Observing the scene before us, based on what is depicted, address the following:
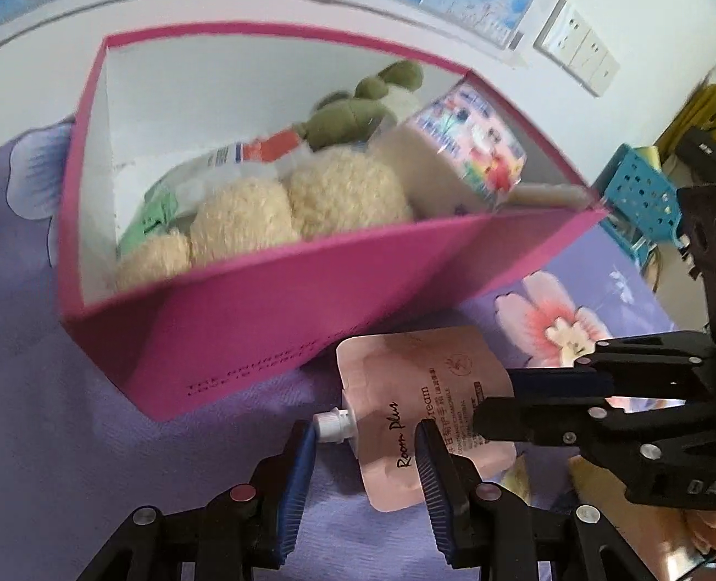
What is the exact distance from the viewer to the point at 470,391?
13.2 centimetres

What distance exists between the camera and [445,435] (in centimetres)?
12.5

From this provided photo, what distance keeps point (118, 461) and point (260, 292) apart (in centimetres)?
10.3

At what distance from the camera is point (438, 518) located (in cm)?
7.4

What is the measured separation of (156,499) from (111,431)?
3.5 cm

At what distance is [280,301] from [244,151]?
0.340ft

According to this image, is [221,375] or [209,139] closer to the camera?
[221,375]

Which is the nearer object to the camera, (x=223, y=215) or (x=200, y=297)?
(x=200, y=297)

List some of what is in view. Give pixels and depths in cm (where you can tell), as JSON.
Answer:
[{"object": "pale pink spouted hand-cream pouch", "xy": [423, 415]}, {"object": "purple flowered cloth", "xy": [64, 451]}, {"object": "green plush", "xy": [349, 116], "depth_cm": 17.9}, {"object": "magenta cardboard box", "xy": [311, 286], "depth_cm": 8.4}]

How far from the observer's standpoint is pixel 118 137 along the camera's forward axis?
6.21 inches

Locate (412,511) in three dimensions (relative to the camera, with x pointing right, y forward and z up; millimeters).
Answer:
(23, 122, -94)

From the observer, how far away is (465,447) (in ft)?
0.406

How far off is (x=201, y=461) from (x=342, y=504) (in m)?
0.060

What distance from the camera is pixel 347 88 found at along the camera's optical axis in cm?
22.3

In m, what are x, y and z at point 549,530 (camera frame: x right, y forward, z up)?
(0.047, 0.056, -0.056)

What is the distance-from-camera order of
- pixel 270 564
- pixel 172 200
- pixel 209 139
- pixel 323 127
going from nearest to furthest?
pixel 270 564 → pixel 172 200 → pixel 323 127 → pixel 209 139

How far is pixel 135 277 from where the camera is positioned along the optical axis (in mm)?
97

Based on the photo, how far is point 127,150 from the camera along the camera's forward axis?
17.0 cm
